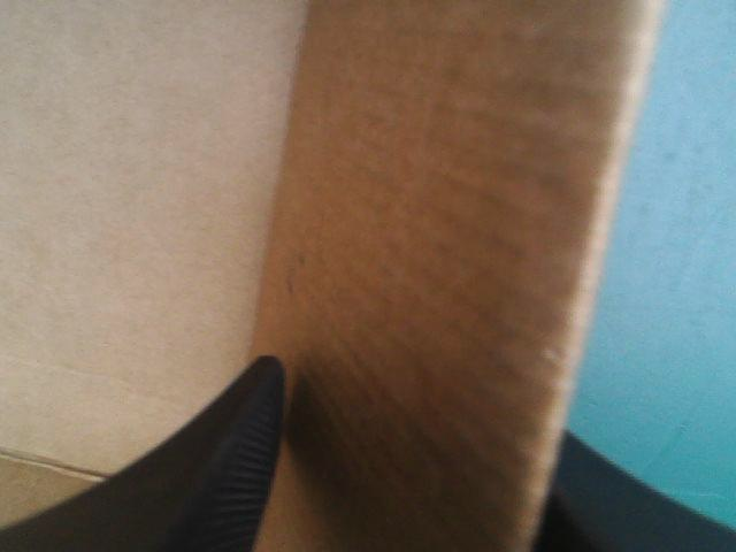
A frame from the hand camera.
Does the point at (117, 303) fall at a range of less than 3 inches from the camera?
Nope.
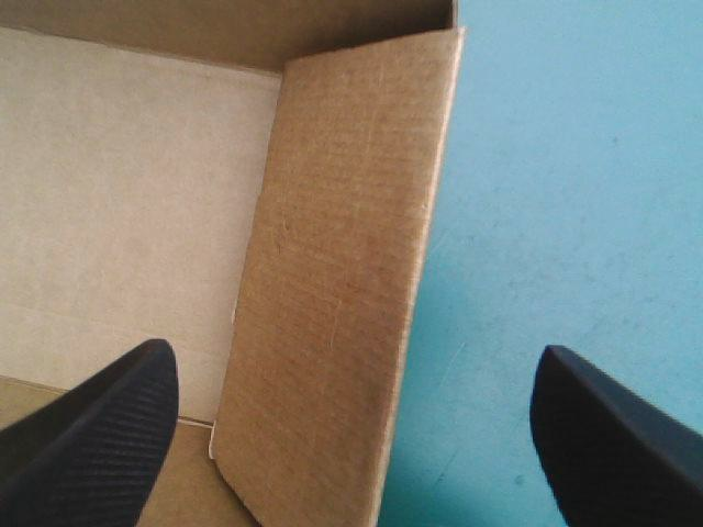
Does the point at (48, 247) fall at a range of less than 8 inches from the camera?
Nope.
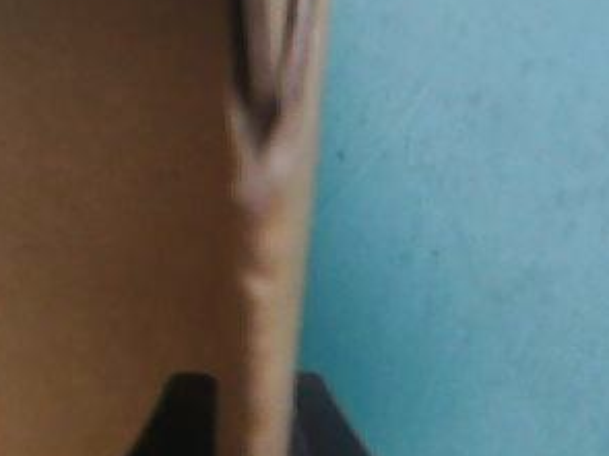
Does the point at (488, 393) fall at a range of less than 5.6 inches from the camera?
Nope.
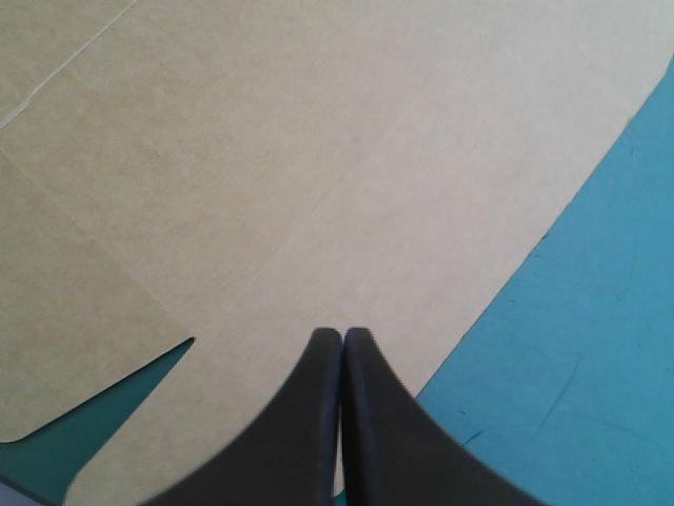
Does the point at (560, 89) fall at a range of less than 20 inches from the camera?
Yep.
